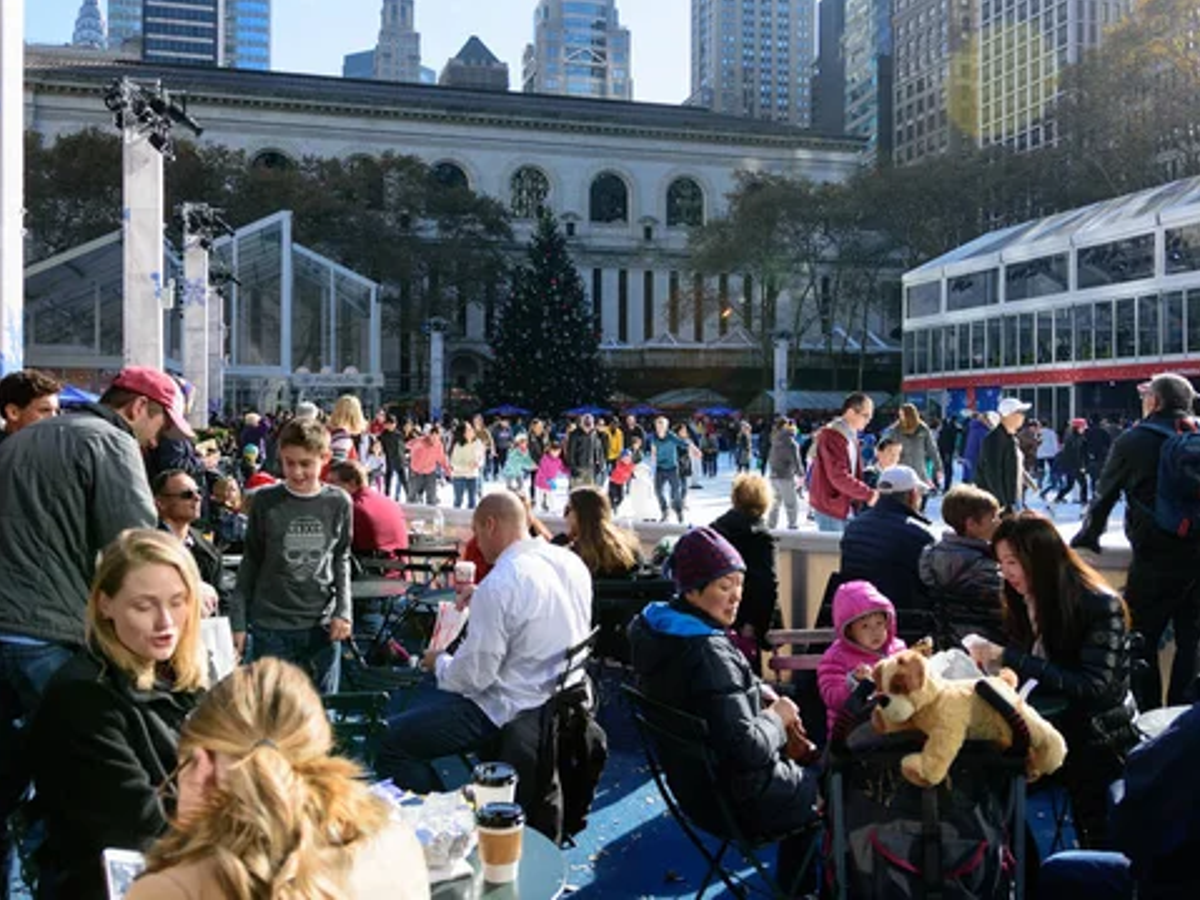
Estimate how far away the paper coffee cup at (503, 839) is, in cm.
265.2
